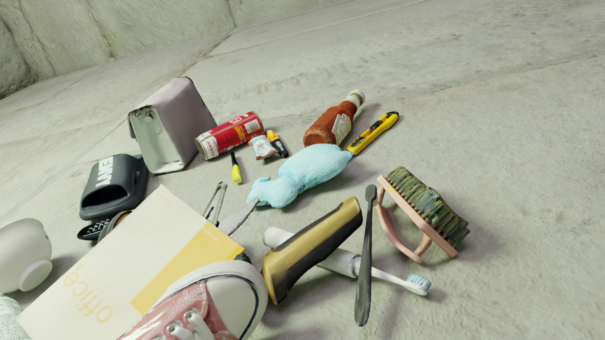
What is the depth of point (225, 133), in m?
0.855
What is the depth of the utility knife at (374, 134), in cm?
74.9
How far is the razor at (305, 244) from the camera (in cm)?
46.2
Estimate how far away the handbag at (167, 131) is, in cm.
91.4
